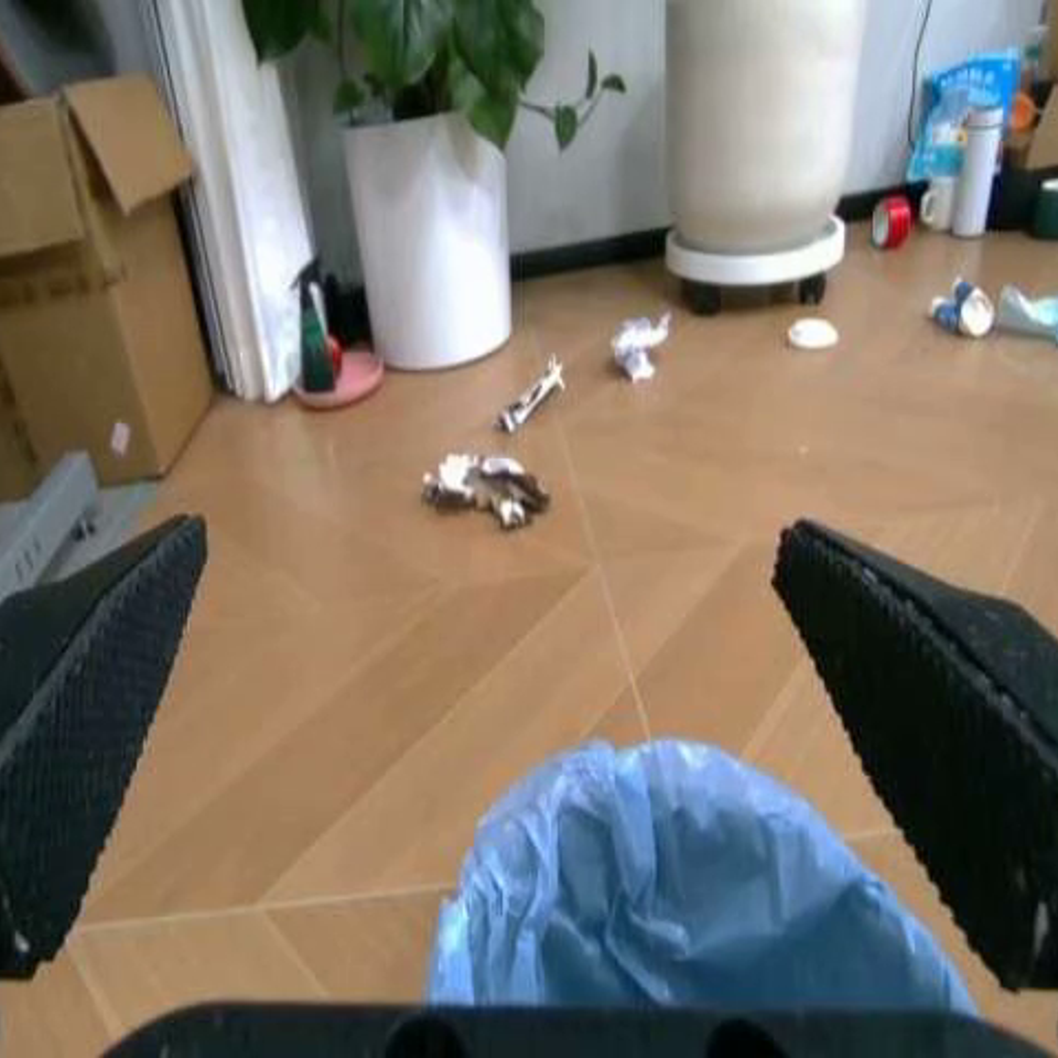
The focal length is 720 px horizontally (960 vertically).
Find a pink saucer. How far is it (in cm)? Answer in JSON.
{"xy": [362, 373], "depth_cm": 166.2}
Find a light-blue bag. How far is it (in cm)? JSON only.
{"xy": [651, 876], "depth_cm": 39.5}
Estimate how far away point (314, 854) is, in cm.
71.6
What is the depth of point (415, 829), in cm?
71.8
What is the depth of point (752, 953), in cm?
37.3
